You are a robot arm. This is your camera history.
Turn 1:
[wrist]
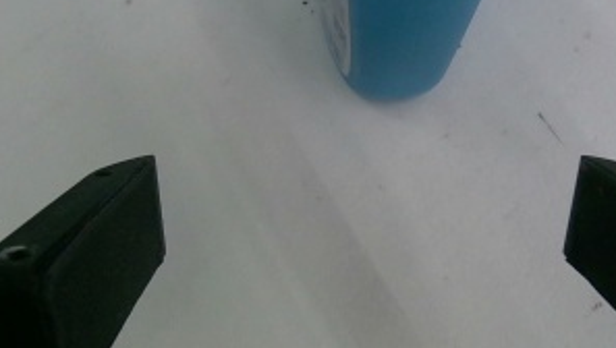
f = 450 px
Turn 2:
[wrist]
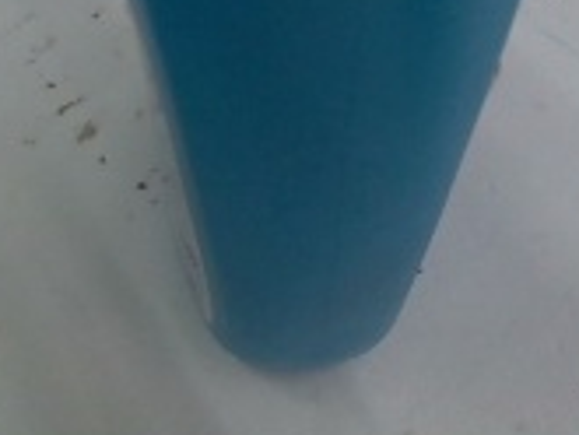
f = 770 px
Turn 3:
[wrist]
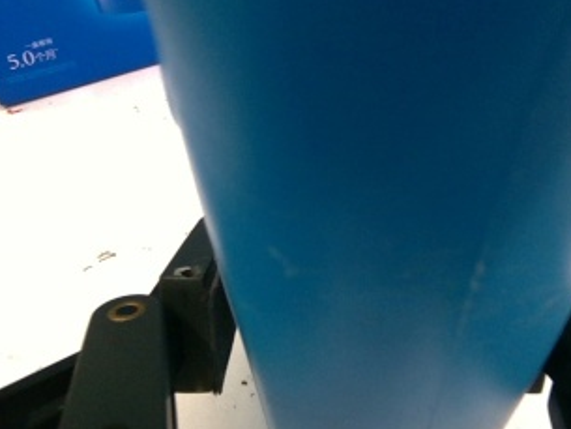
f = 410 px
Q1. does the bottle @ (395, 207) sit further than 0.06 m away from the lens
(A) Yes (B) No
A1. B

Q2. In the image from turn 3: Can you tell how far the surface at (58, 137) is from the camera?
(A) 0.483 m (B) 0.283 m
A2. B

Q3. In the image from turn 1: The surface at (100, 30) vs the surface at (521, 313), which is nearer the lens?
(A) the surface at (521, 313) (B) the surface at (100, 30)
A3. A

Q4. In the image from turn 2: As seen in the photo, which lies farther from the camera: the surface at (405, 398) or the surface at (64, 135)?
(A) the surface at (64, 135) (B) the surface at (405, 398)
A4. A

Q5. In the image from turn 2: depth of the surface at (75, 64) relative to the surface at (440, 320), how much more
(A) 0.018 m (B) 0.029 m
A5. B

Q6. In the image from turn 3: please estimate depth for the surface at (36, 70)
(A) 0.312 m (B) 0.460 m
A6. A

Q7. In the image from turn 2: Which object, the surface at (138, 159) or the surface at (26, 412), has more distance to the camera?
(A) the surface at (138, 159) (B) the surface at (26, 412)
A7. A

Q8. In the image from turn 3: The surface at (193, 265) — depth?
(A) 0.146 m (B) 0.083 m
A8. B

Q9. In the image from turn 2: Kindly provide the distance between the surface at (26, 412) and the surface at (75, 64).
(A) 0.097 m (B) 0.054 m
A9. A

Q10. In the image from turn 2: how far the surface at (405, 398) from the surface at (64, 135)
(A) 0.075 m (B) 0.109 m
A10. B

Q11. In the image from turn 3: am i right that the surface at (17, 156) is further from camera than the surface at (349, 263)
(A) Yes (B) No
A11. A

